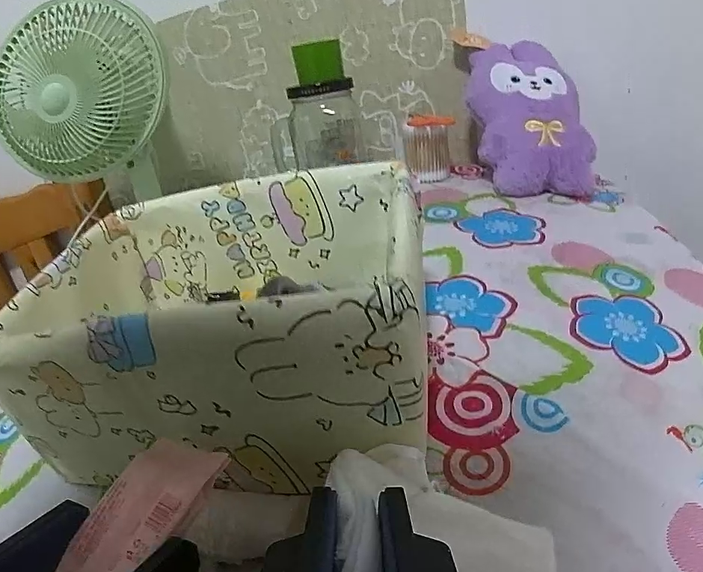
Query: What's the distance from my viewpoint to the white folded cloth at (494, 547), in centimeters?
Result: 11.1cm.
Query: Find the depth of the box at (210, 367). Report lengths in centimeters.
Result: 14.3cm.
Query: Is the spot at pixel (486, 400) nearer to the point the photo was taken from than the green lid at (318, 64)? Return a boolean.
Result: True
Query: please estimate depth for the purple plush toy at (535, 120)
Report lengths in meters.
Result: 0.454m.
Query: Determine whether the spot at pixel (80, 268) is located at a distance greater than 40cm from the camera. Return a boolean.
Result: False
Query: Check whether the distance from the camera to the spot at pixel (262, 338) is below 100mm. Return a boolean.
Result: False
